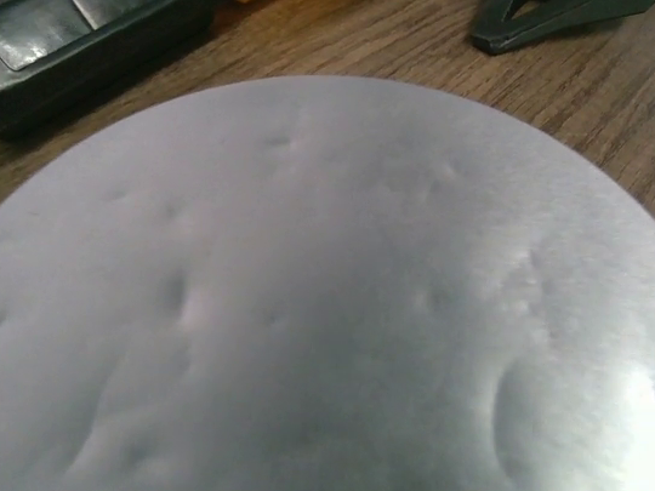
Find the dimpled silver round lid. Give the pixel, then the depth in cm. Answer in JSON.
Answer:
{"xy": [341, 321], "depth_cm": 4.4}

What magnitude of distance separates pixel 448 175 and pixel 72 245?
4.2 cm

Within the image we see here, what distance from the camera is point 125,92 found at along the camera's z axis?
18.2 centimetres

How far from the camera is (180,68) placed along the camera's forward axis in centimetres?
19.3

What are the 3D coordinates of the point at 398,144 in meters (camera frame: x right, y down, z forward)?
(0.009, -0.013, 0.060)

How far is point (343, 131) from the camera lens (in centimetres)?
6.1

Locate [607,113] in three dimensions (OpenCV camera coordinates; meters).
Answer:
(0.109, -0.052, 0.183)

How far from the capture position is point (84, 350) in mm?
43

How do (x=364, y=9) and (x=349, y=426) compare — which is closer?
(x=349, y=426)

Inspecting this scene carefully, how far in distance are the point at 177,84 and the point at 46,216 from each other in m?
0.150

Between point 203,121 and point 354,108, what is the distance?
0.020 metres

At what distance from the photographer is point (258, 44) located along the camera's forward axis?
0.206 metres

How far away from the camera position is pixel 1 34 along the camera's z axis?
13.0 cm

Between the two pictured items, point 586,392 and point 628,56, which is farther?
point 628,56

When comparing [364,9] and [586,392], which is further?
[364,9]

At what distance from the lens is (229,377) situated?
41mm

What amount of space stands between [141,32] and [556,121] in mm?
151

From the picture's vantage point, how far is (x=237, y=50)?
203mm
